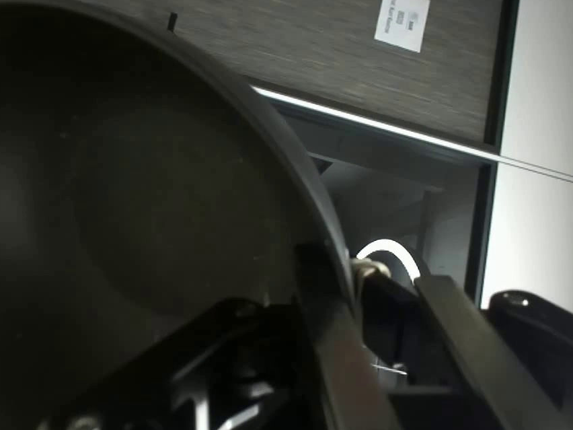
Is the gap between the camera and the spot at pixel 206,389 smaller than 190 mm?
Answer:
Yes
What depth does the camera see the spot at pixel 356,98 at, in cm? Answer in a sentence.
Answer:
The camera sees the spot at pixel 356,98 at a depth of 250.6 cm.
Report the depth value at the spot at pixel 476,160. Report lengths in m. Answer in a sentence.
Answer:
The estimated depth of the spot at pixel 476,160 from the camera is 2.657 m.
